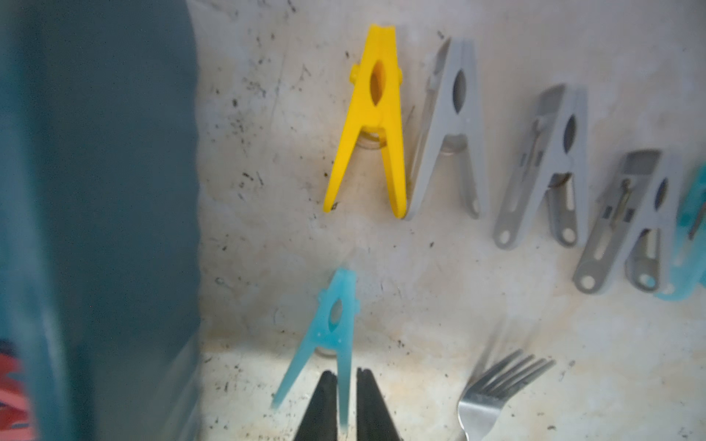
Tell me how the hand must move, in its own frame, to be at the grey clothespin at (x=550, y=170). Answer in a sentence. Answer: The hand-frame displacement from the fingertips to the grey clothespin at (x=550, y=170) is 2.8 in right, 2.6 in up and 1.1 in forward.
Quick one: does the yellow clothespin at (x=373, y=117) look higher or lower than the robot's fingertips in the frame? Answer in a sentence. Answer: In the frame, the yellow clothespin at (x=373, y=117) appears higher than the robot's fingertips.
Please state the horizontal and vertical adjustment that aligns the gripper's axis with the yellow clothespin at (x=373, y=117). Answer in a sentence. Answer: The sideways and vertical offset from the gripper's axis to the yellow clothespin at (x=373, y=117) is 0.3 in right and 3.2 in up.
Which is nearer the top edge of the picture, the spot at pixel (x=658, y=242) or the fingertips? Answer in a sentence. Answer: The spot at pixel (x=658, y=242) is nearer the top of the picture than the fingertips.
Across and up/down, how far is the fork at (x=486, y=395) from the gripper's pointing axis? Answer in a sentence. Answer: The alignment correction needed for the fork at (x=486, y=395) in the tool frame is 2.6 in right and 1.3 in down.
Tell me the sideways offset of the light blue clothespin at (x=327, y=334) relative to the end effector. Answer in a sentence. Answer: For the fingers to line up with the light blue clothespin at (x=327, y=334), the hand should shift 0.4 in left.
